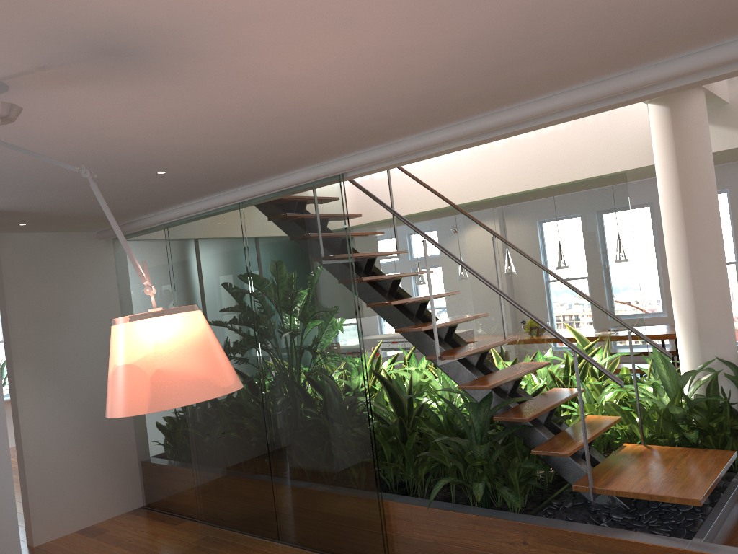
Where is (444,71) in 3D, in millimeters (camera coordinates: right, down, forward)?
(265, -723, 2245)

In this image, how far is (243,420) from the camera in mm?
4395

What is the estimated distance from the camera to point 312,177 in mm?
3679

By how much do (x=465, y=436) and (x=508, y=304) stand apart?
6.92 ft

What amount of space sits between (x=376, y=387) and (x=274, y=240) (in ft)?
6.66

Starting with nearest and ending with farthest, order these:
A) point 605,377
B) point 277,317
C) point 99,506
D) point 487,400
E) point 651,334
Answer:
point 487,400
point 277,317
point 605,377
point 99,506
point 651,334

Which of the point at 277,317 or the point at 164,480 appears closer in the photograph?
the point at 277,317

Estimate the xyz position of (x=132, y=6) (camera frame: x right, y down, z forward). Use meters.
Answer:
(-0.55, -0.63, 1.49)

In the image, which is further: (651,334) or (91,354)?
(651,334)

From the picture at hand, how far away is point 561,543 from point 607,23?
2.30 m

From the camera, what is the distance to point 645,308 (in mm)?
9528

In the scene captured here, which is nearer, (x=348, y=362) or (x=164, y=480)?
(x=348, y=362)

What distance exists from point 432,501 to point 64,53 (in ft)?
9.59

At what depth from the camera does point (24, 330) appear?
4.84 m

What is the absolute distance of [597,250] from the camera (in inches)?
206

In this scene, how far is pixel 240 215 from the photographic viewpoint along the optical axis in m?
4.27

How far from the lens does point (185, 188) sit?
389 centimetres

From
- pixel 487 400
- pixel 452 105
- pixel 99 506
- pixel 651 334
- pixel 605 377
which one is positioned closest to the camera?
pixel 452 105

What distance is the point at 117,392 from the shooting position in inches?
61.4

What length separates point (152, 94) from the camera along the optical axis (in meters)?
2.12

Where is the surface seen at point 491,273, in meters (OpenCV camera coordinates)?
(1.13, -0.04, 5.87)

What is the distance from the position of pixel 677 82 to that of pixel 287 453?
3035 millimetres

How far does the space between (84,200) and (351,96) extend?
2232mm
